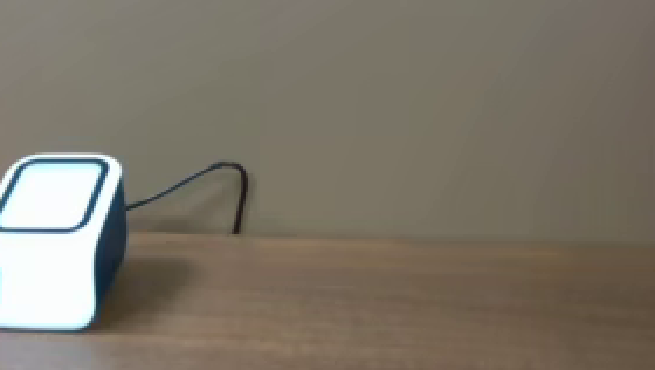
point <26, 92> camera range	61.7cm
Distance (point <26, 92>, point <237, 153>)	18.3cm
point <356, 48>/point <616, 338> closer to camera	point <616, 338>
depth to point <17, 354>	46.4cm
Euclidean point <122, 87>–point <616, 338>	40.6cm
